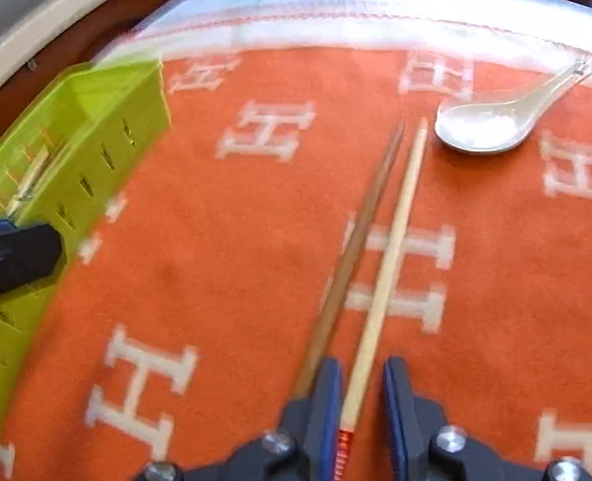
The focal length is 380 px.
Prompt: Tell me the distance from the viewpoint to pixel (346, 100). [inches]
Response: 8.6

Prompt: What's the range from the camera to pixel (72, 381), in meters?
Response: 0.145

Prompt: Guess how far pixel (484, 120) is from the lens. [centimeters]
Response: 17.9

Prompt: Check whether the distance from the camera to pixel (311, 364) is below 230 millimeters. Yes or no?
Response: Yes.

